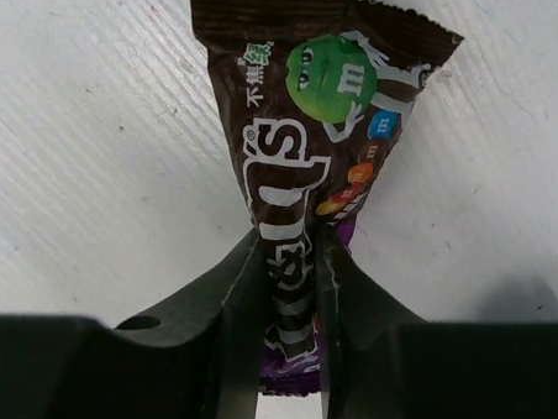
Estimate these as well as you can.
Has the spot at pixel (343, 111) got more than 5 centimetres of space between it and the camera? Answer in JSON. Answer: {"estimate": true}
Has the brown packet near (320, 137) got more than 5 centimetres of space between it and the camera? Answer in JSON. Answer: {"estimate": true}
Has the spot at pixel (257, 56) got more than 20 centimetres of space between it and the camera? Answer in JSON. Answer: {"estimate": false}
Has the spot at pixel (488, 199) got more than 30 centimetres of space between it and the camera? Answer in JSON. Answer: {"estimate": false}
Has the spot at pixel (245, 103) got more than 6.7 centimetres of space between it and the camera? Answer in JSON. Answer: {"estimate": true}
